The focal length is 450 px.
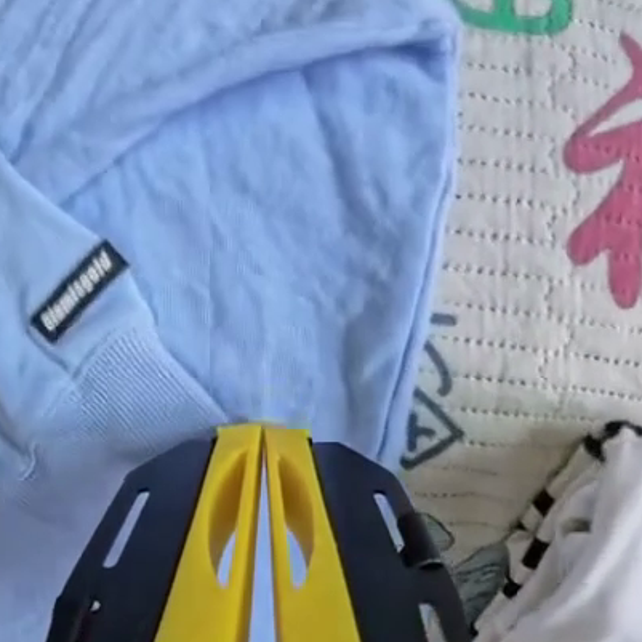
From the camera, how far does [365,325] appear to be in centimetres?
21.2

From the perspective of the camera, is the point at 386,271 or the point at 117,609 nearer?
the point at 117,609

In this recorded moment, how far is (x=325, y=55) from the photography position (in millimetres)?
190

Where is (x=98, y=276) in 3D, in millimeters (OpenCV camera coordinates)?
(-104, -25, 199)

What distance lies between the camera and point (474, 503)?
22.3cm

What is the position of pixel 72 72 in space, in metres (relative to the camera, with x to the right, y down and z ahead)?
(-0.121, -0.138, 0.201)

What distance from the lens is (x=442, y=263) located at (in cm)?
21.3

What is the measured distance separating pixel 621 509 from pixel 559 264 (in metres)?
0.112

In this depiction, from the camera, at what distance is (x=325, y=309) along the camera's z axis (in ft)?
0.707

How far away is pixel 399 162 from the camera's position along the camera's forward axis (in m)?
0.201

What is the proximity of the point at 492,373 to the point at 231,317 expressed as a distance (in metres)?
0.130

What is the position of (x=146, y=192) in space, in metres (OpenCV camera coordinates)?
(-0.082, -0.065, 0.208)

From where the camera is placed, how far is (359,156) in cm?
20.3

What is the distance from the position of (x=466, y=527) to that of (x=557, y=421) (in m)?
0.076

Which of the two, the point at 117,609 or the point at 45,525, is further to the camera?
the point at 45,525

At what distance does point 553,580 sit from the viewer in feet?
0.579

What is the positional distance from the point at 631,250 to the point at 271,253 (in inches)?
6.87

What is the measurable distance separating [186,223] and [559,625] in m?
0.251

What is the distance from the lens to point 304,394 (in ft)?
0.727

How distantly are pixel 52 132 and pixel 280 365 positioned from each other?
0.564 feet
